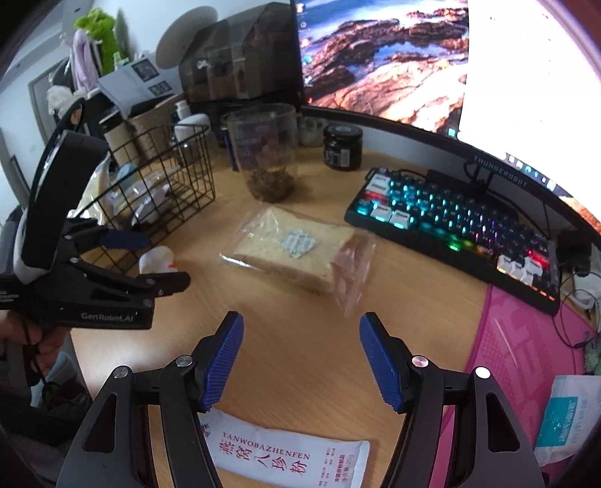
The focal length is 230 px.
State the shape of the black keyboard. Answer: Rectangular
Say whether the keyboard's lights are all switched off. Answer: No, they are lit.
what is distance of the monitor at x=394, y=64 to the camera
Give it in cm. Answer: Around 17.2cm.
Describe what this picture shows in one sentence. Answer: A black gripper with blue pads reaches over a cluttered wooden desk holding a plastic-wrapped bread-like item, a lit keyboard, a monitor, a wire basket and a white packet with red writing.
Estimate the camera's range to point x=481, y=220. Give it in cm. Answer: Around 21.7cm.
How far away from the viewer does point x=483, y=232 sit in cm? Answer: Around 20.7cm.
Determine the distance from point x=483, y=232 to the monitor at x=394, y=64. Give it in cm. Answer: Around 21.6cm.
